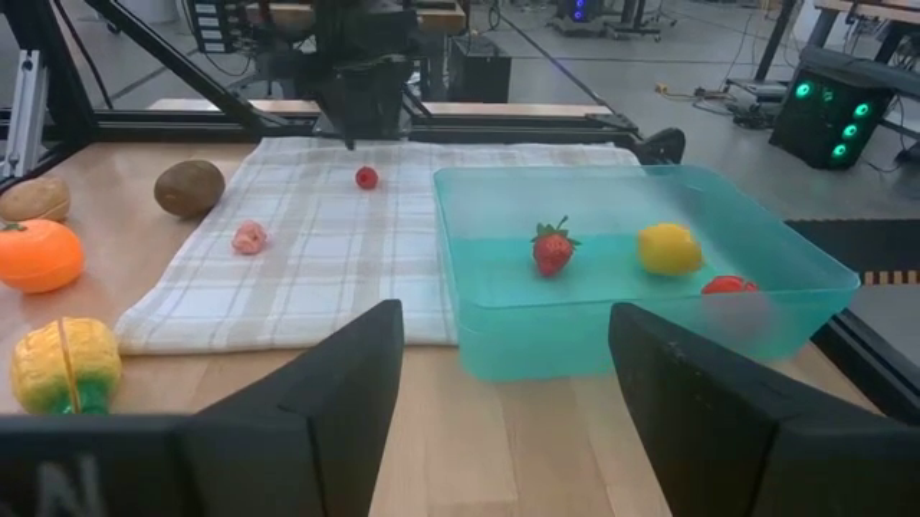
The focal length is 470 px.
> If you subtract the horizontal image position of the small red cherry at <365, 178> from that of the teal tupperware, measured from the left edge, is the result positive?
yes
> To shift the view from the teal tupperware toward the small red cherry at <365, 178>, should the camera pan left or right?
left
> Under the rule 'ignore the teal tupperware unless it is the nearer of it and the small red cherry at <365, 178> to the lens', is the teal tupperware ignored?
no
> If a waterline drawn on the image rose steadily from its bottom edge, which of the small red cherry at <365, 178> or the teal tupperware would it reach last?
the small red cherry
